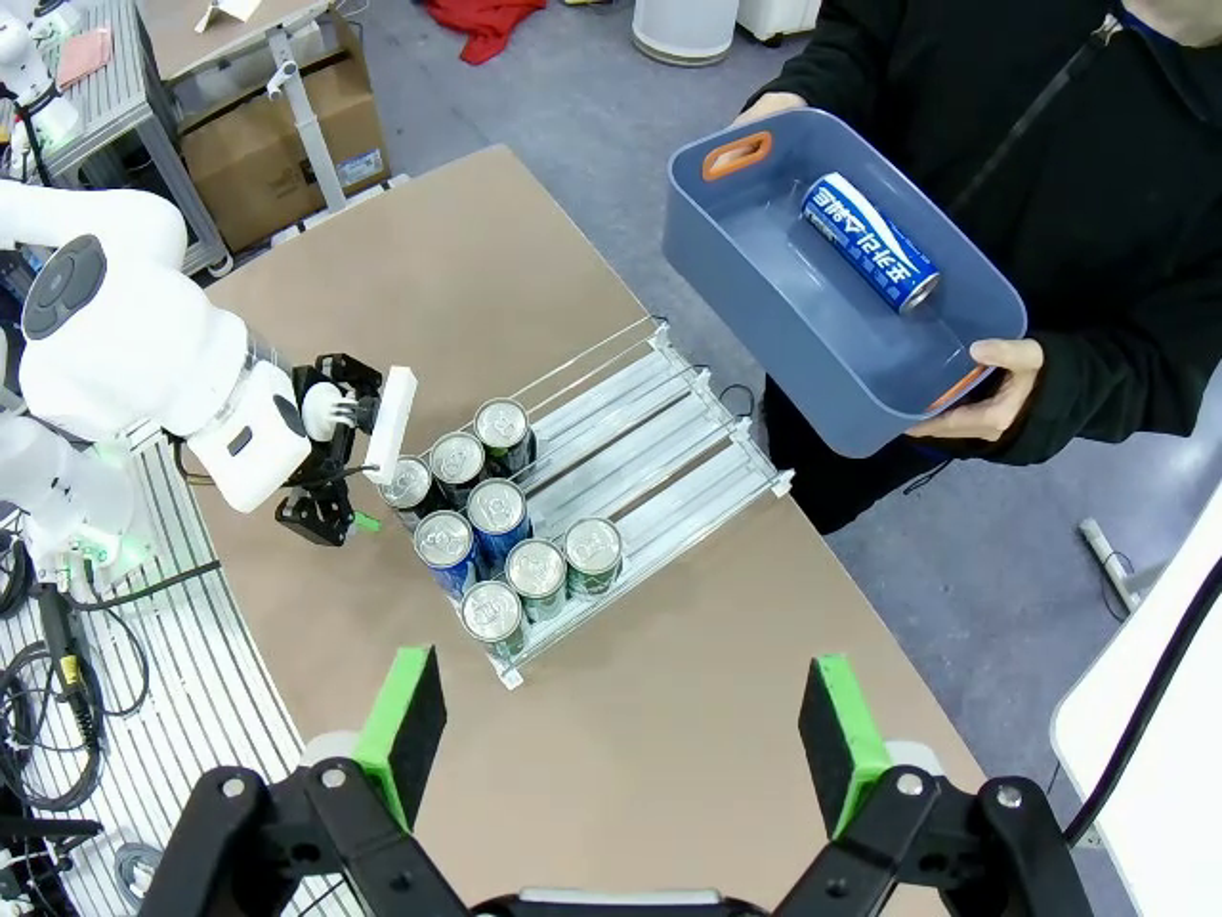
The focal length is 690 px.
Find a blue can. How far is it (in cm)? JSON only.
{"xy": [499, 514], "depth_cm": 58.6}
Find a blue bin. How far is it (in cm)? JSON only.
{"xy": [898, 358], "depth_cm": 55.2}
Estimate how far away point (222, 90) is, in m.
1.707
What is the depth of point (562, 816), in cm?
62.4
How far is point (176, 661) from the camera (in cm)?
77.5
